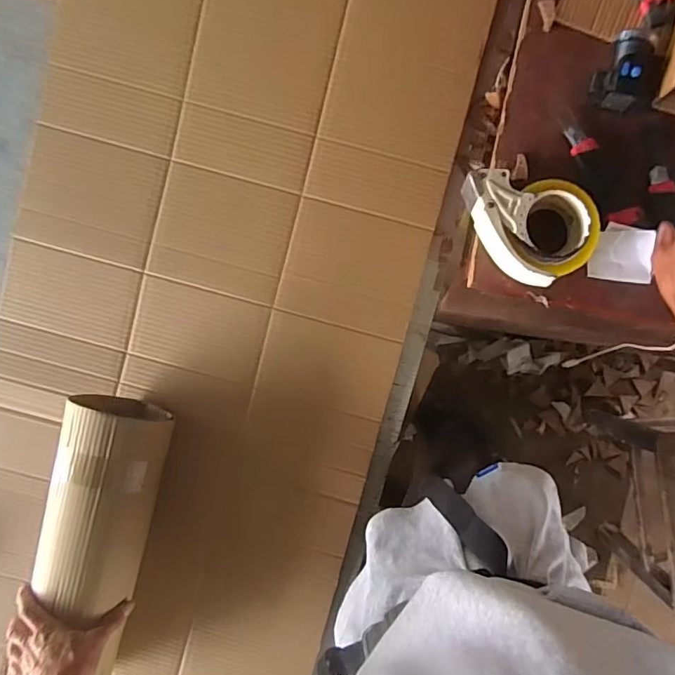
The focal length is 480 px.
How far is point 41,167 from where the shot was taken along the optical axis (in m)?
0.732

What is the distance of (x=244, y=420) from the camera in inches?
28.33

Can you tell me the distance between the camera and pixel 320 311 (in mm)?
714

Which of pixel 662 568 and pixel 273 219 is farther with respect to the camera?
pixel 662 568

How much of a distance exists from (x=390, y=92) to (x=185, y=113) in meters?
0.292

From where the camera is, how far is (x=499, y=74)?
0.672 metres

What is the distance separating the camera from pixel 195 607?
72.1 cm

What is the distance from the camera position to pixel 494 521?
1.586 feet

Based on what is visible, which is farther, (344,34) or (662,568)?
(662,568)

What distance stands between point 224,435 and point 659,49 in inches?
30.43

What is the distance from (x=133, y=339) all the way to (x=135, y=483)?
0.694 ft

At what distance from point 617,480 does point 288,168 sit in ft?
4.165

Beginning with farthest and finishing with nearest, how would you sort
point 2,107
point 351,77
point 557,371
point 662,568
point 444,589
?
point 557,371 > point 662,568 > point 2,107 > point 351,77 > point 444,589

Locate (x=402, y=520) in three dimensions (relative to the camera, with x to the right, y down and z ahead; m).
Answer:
(0.082, 0.227, 0.574)

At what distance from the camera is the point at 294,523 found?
71.4 cm

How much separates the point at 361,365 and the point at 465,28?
0.490 metres

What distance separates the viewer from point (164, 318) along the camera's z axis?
727mm

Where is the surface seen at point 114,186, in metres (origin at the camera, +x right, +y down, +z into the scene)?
(-0.314, -0.211, 0.727)

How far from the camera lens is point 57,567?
0.628m

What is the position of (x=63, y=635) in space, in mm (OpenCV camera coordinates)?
(-332, 367, 595)

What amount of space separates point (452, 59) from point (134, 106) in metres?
0.451

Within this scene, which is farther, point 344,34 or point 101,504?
point 344,34

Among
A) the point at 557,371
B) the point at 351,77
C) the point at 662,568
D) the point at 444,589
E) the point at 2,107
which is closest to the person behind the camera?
the point at 444,589
